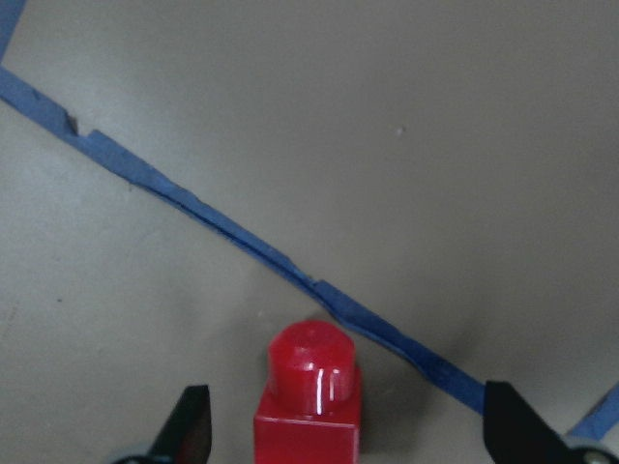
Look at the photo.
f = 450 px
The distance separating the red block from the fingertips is three centimetres.
